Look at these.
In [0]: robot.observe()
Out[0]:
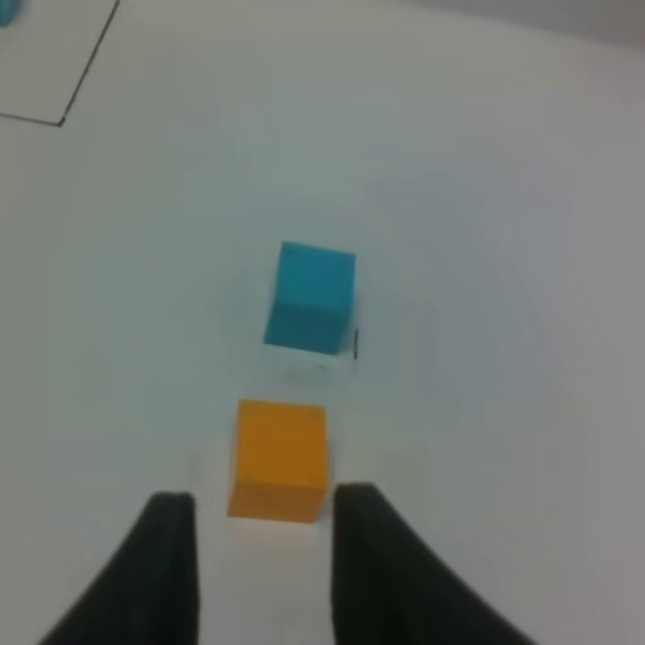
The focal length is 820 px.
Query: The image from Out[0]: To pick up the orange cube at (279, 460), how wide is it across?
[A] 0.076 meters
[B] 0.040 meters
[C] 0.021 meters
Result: B
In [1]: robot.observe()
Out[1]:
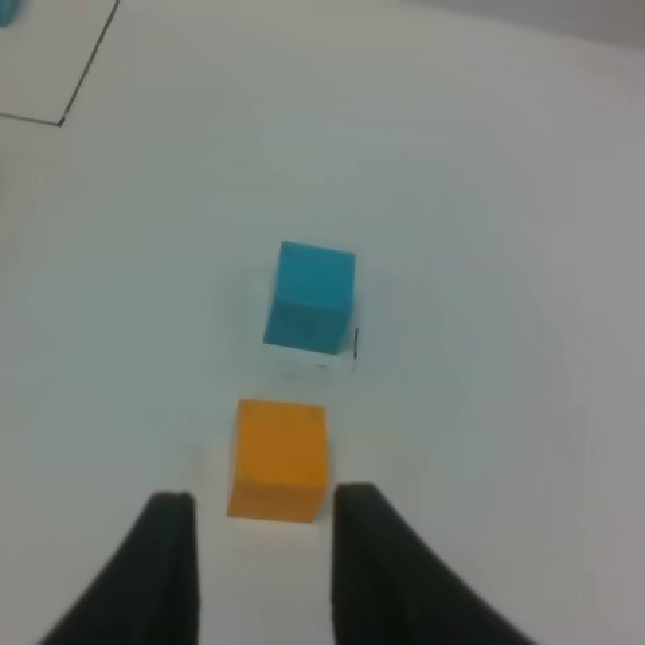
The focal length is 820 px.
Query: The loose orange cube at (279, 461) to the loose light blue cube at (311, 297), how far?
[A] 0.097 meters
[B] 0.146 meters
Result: A
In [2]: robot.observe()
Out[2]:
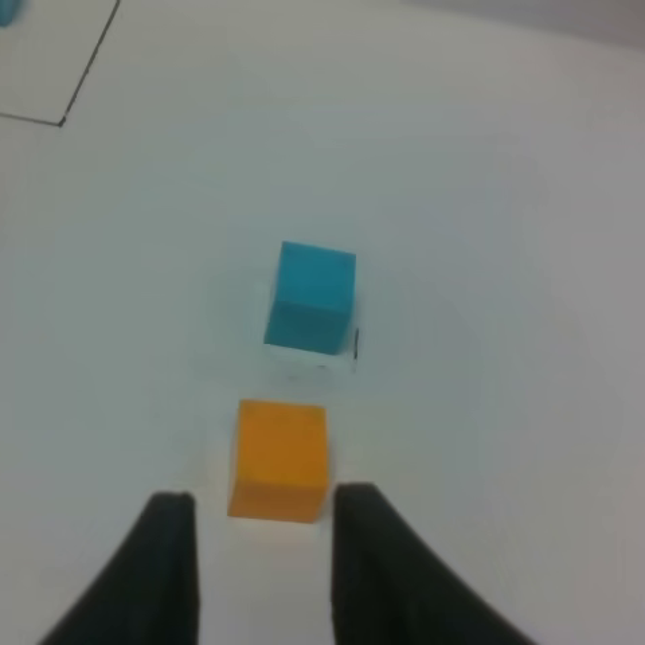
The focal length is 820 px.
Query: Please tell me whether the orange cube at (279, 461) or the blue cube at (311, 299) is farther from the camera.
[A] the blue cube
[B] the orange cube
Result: A
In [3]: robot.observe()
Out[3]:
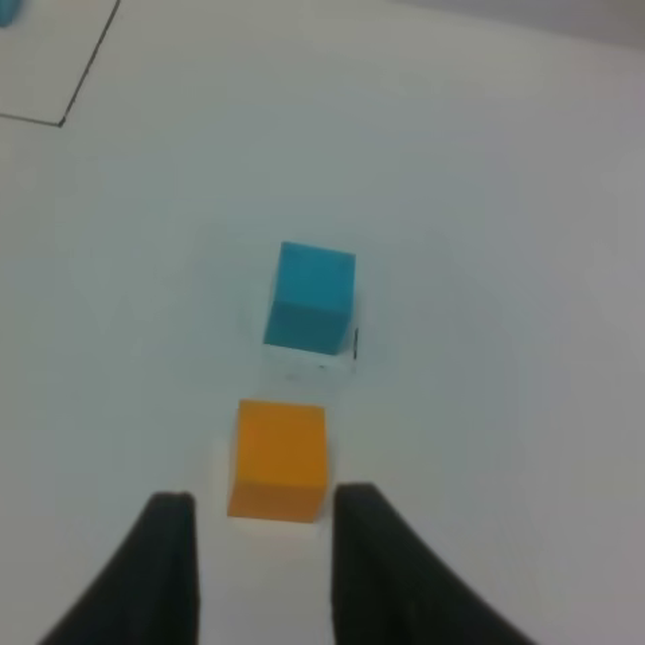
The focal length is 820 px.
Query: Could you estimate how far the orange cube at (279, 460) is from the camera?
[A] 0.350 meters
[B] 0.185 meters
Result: A
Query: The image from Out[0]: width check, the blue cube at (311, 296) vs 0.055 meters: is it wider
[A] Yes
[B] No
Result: B
